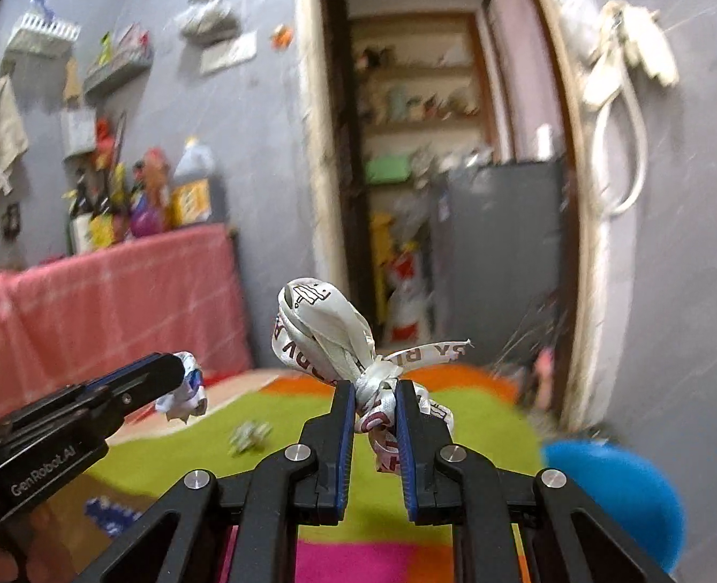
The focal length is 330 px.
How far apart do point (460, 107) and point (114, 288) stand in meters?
2.054

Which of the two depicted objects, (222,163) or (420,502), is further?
(222,163)

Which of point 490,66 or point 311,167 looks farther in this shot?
point 490,66

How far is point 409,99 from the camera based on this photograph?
5.972ft

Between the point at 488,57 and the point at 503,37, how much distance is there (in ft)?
0.776

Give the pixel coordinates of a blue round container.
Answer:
(630, 488)

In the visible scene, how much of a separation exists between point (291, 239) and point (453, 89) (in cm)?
171.1

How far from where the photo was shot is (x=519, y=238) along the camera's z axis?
1068 millimetres

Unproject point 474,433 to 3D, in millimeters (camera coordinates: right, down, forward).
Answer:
(111, 136, 282)

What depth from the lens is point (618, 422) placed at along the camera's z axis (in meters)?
0.702

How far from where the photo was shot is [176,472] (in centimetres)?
26.9

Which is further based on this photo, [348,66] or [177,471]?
[348,66]

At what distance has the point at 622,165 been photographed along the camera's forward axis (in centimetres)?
60.6

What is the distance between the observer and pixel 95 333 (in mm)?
350

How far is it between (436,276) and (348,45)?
51.47 inches

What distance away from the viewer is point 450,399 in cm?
34.7

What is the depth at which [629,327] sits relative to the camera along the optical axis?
69.0 centimetres

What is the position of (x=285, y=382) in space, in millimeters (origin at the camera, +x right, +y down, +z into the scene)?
(-106, 132, 457)
